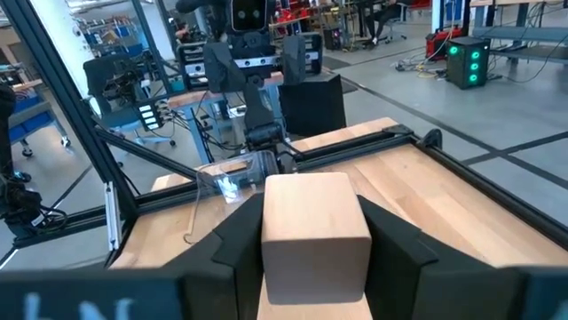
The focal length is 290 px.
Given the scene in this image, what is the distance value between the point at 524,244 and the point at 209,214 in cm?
55.4

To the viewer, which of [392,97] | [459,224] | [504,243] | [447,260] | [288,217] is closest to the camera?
[447,260]

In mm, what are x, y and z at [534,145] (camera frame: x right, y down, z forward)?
(1827, -84, 2041)

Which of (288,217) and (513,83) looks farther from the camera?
(513,83)

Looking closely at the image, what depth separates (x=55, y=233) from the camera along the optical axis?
2.214ft

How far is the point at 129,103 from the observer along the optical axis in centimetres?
186.3

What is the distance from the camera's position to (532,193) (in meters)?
1.624

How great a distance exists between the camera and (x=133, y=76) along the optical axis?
188.7 cm

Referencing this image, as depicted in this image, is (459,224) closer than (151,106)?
Yes

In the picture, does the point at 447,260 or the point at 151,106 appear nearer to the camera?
the point at 447,260

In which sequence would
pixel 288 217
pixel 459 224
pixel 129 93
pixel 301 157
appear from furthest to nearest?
pixel 129 93
pixel 301 157
pixel 459 224
pixel 288 217

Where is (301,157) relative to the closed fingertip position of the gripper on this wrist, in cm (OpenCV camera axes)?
(3.7, -1.7, 63.4)

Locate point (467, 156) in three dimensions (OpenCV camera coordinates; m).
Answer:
(1.354, -0.001, 2.074)

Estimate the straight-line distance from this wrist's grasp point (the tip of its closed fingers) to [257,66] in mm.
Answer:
321

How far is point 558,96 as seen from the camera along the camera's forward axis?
2.654 meters

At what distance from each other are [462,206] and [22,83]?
179.44 inches

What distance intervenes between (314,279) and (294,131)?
275.4cm

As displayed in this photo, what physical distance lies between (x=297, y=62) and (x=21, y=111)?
4.217m

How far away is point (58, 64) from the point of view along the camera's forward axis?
0.536 m

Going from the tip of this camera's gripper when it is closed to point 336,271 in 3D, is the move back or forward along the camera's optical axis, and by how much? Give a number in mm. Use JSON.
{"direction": "back", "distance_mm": 27}

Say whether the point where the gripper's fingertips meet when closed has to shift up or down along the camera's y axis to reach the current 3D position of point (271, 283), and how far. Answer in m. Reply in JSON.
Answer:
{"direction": "down", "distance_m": 0.019}

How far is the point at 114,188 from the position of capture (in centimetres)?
65.1

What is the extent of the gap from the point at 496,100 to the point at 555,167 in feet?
4.301

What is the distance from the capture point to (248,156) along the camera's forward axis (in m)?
0.678

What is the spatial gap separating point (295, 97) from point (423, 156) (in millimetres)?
2086

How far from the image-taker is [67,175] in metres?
3.076

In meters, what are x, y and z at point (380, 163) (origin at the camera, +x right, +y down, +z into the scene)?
(0.234, 0.015, 0.685)
